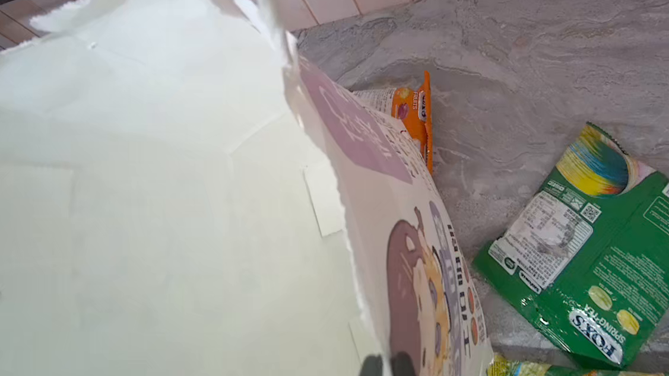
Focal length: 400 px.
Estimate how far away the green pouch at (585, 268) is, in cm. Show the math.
Physical span ≈ 16.0 cm
Edge pixels: (537, 328), (663, 174)
Span in the image = √((663 − 537)² + (328 − 174)²) = 199 px
Distance from the camera = focal length × physical span / span in the image = 400 × 16.0 / 199 = 32.2 cm
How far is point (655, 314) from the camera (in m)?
0.31
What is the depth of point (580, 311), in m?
0.32
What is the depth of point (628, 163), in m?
0.34
